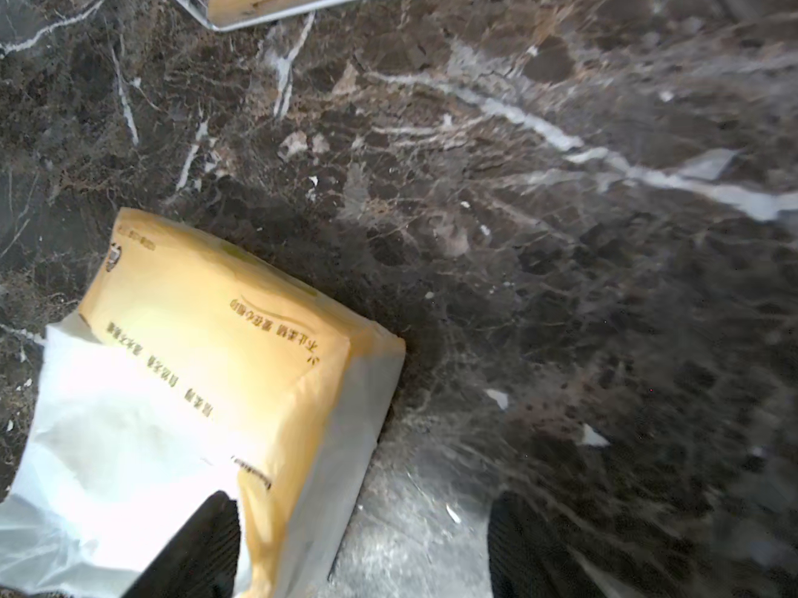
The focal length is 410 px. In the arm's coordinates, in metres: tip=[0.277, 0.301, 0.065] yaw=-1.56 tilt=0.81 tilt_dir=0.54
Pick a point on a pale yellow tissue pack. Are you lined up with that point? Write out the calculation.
Pale yellow tissue pack: at (211, 381)
Going straight down, the gripper lands at: (432, 462)
Gap right in the image: about -0.053 m
Gap up in the image: about 0.026 m
Image right, in the arm's axes = (cos(yaw), sin(yaw)) = (cos(-1.56), sin(-1.56)) = (0.011, -1.000)
Image up, in the arm's axes = (-sin(yaw), cos(yaw)) = (1.000, 0.011)
Move = gap right * image right + gap up * image up = -0.053 * (0.011, -1.000) + 0.026 * (1.000, 0.011) = (0.025, 0.053) m
New position = tip + move = (0.277, 0.301) + (0.025, 0.053) = (0.302, 0.354) m
Length of the move = sqrt(0.025^2 + 0.053^2) = 0.059 m
Lined up (within 0.02 m)? 0.059 >= 0.02, so no
